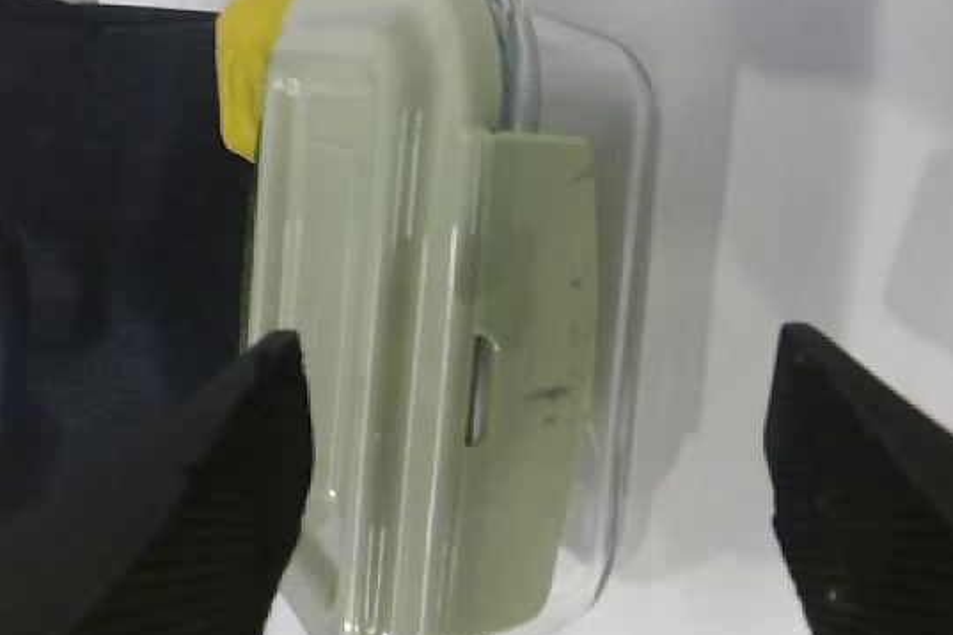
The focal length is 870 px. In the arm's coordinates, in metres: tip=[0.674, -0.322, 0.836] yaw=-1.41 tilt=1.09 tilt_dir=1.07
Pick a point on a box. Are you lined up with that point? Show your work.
Box: pixel (430, 323)
Spot straight below the gripper: (806, 371)
Error right in the picture ≈ -0.028 m
Error up in the picture ≈ 0.009 m
Picture right, in the arm's axes = (cos(yaw), sin(yaw)) = (cos(-1.41), sin(-1.41)) = (0.160, -0.987)
Picture up, in the arm's axes = (-sin(yaw), cos(yaw)) = (0.987, 0.160)
Move = error right × picture right + error up × picture up = -0.028 × (0.160, -0.987) + 0.009 × (0.987, 0.160) = (0.004, 0.029) m
Goal = tip + move = (0.674, -0.322) + (0.004, 0.029) = (0.678, -0.293) m
Length of the move = √(0.004² + 0.029²) = 0.029 m
Lined up (within 0.02 m)? 0.029 ≥ 0.02, so no
